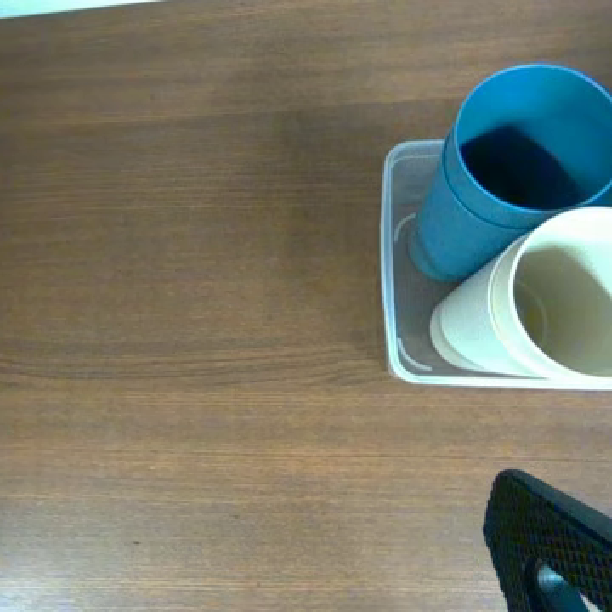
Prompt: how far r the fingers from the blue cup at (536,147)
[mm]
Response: 375mm.

